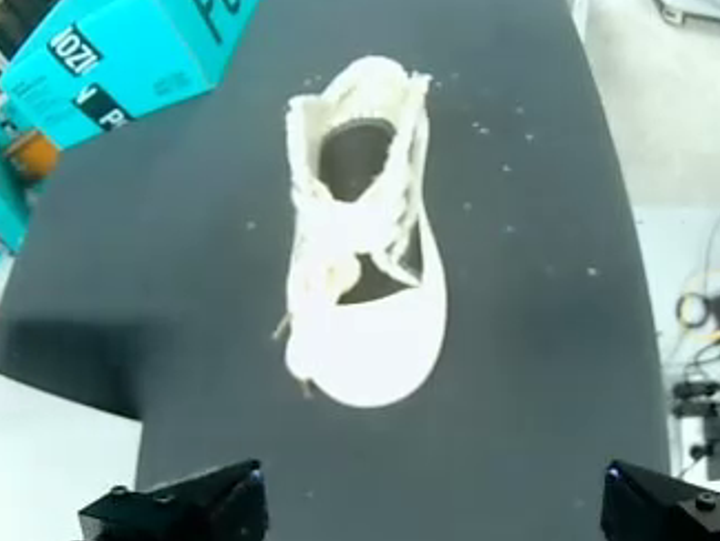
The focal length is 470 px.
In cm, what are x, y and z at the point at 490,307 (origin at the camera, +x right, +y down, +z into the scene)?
(8.3, 2.3, 28.9)

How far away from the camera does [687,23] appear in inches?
51.68

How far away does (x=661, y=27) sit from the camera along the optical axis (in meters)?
1.329

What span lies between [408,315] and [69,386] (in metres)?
0.331

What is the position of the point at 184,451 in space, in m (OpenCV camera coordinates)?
(-0.131, 0.126, 0.306)

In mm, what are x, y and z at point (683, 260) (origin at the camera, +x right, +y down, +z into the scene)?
(717, -35, 870)

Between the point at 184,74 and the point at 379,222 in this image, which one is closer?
the point at 379,222

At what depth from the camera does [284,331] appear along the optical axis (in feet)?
1.063

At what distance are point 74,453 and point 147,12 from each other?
41.1cm

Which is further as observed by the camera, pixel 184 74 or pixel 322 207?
pixel 184 74

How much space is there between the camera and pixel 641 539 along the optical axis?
0.072 meters

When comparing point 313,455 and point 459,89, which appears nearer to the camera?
point 313,455

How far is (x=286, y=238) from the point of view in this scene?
14.20 inches

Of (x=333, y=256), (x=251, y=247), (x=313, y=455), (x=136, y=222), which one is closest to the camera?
(x=333, y=256)

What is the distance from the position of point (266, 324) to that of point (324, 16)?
15.16 inches

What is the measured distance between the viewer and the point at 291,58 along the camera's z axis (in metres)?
0.477

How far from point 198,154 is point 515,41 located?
33.0 cm

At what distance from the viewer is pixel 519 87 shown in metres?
0.370

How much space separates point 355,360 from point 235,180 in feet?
0.755

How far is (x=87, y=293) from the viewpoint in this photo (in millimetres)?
411

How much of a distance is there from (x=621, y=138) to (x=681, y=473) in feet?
3.015

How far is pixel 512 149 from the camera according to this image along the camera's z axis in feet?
1.115

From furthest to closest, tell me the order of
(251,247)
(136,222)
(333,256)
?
(136,222) > (251,247) > (333,256)
